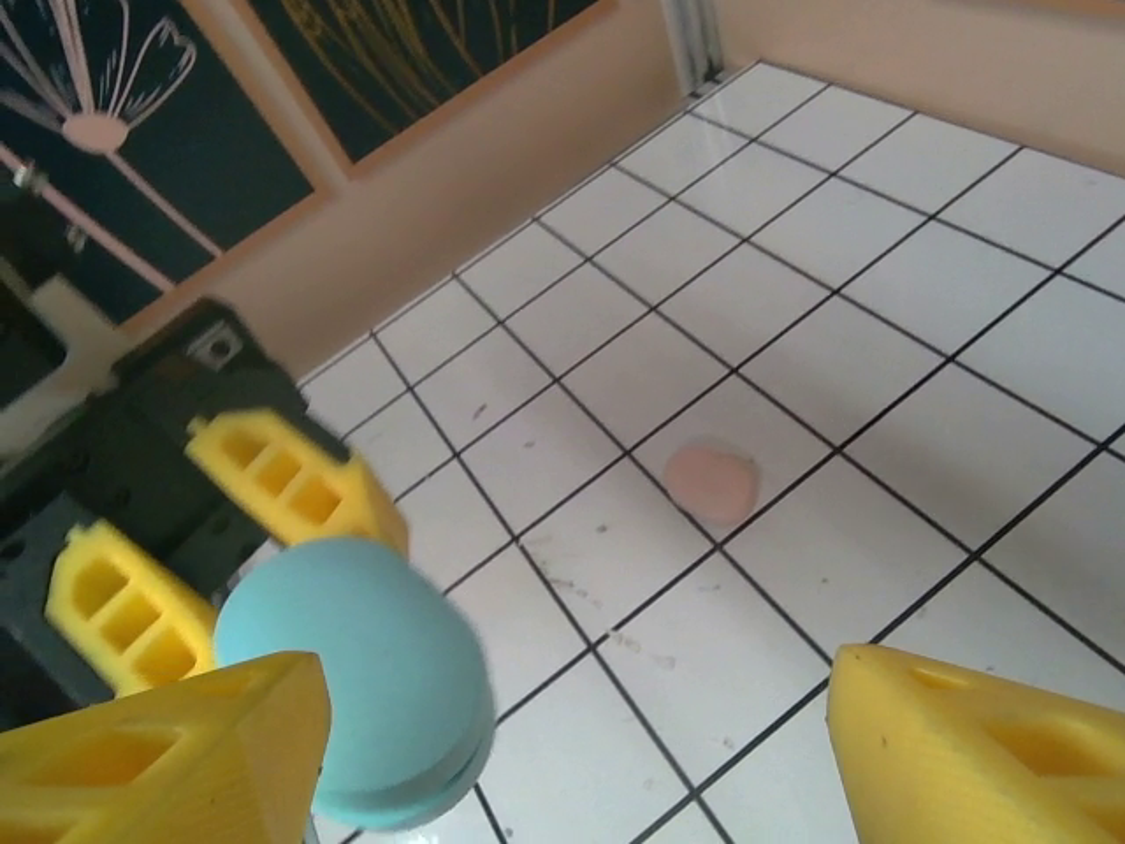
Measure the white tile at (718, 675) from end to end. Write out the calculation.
Actual size: about 9.2 cm
Endpoints: (658, 602), (763, 729)
Size in the image = sqrt((763 - 658)^2 + (729 - 602)^2) = 165 px
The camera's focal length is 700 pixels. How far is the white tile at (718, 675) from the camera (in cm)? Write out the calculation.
Depth = focal length * actual size / size in the image = 700 * 9.2 / 165 = 39.0 cm
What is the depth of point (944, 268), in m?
0.50
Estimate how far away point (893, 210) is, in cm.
54.7
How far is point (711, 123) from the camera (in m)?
0.70
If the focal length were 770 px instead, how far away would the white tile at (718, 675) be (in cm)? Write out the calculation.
Depth = focal length * actual size / size in the image = 770 * 9.2 / 165 = 42.9 cm
